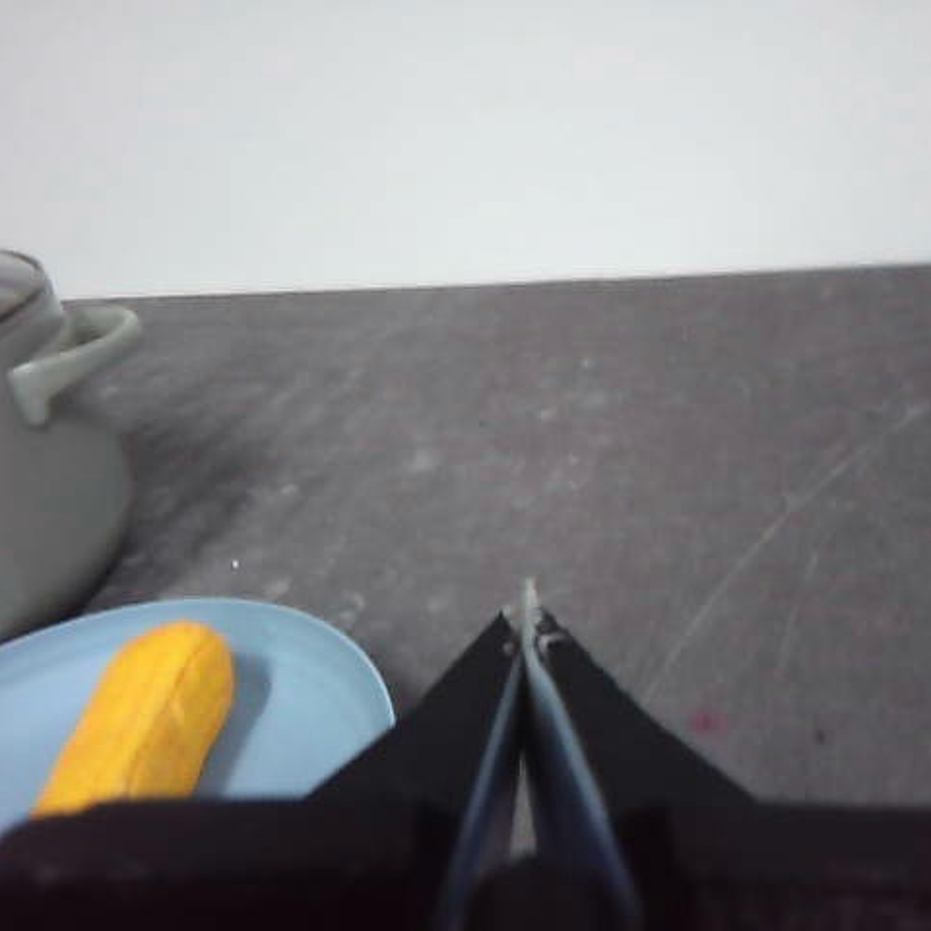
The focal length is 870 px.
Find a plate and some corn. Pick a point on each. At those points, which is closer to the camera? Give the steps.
Plate: at (309, 670), depth ≈ 33.2 cm
Corn: at (140, 720), depth ≈ 27.4 cm
Compare the depths: 27.4 < 33.2
Answer: corn
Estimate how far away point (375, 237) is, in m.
0.782
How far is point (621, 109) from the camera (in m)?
0.691
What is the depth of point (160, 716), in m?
0.279
